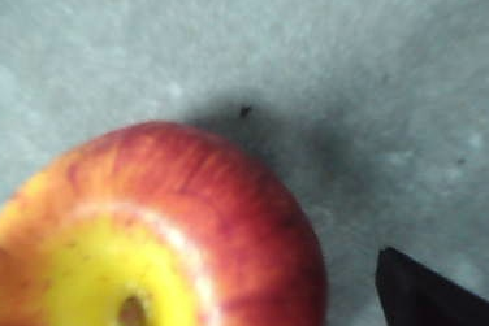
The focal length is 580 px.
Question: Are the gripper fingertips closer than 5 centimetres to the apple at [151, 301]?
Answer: yes

